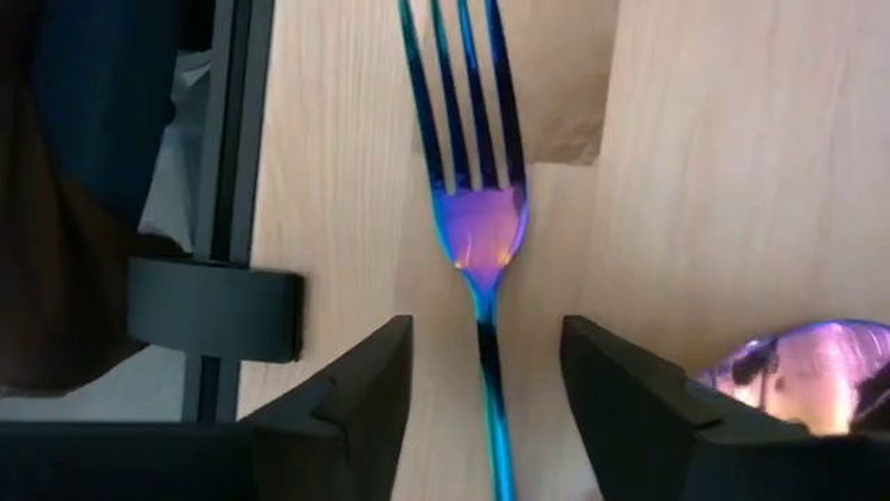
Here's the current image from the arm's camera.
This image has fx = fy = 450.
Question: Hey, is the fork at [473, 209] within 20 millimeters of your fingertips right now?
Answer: No.

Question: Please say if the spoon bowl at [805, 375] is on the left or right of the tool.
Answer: Right.

